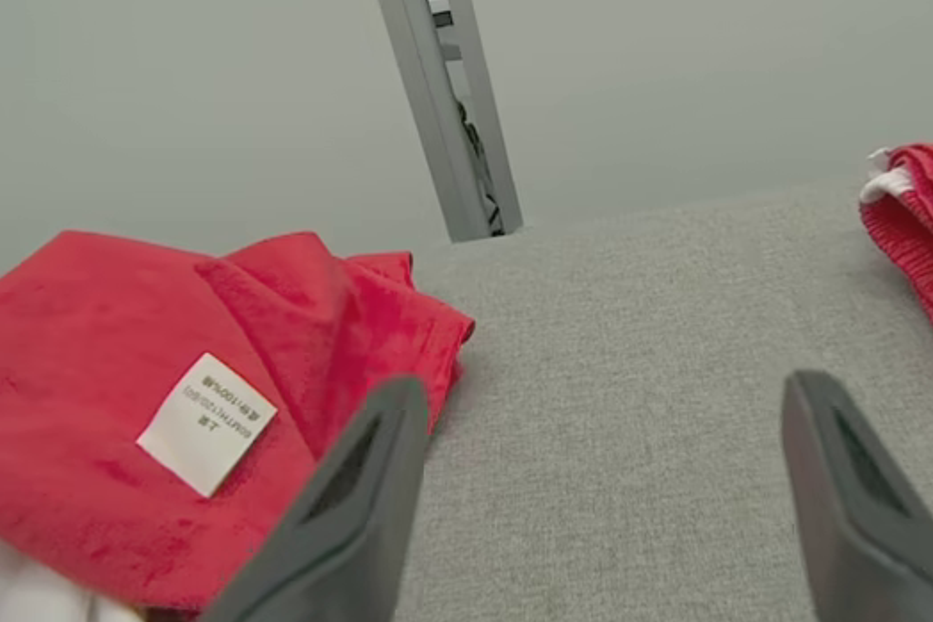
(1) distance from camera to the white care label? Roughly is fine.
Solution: The scene depth at the white care label is 24 cm.
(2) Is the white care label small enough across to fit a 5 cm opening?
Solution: yes
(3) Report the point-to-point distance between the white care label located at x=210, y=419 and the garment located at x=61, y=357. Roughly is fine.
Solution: The distance of the white care label located at x=210, y=419 from the garment located at x=61, y=357 is about 5 cm.
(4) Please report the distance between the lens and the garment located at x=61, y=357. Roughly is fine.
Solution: The z-distance from the camera to the garment located at x=61, y=357 is 25 cm.
